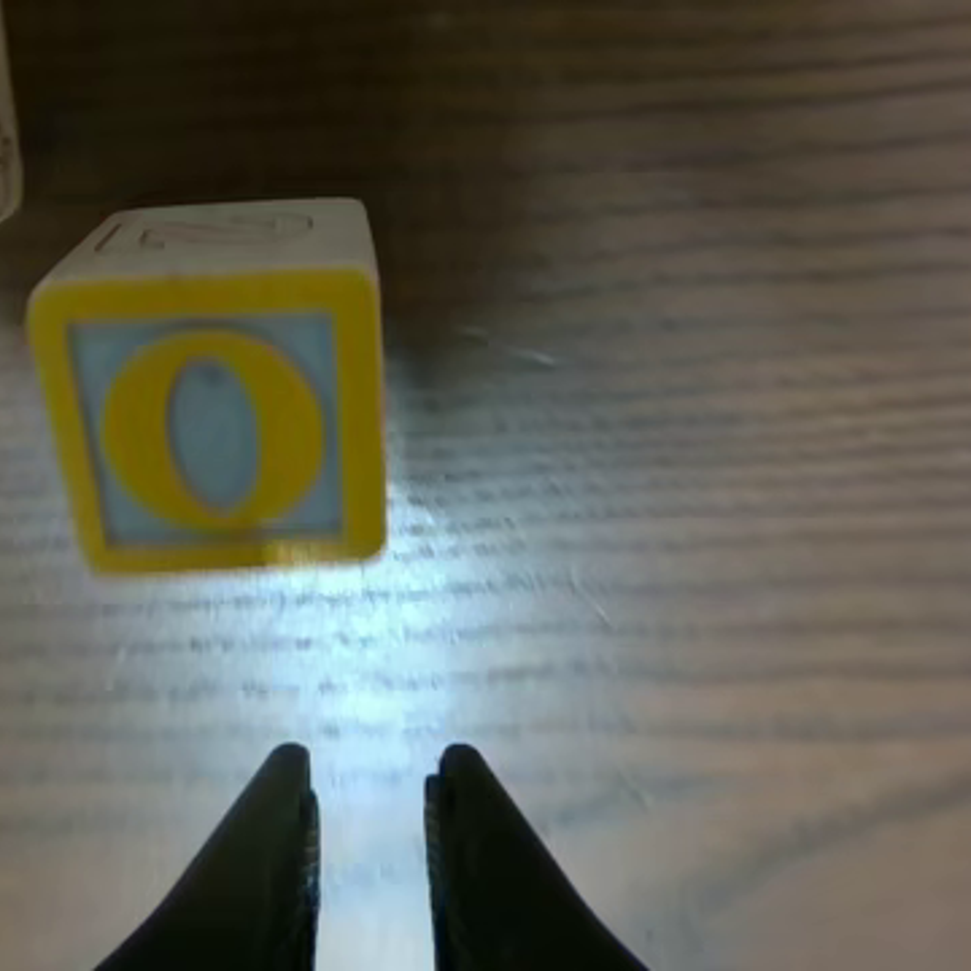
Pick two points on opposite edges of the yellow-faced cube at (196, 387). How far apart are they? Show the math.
Real size ~ 2.9 cm
Edge pixels: (47, 396), (379, 377)
Size in the image = sqrt((379 - 47)**2 + (396 - 377)**2) = 333 px
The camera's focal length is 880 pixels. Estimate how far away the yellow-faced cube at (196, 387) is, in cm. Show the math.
Depth = focal length * real size / size in the image = 880 * 2.9 / 333 = 7.7 cm
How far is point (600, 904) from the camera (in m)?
0.158
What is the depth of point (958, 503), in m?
0.121
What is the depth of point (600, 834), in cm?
14.9
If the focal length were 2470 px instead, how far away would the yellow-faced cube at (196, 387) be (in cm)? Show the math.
Depth = focal length * real size / size in the image = 2470 * 2.9 / 333 = 21.5 cm
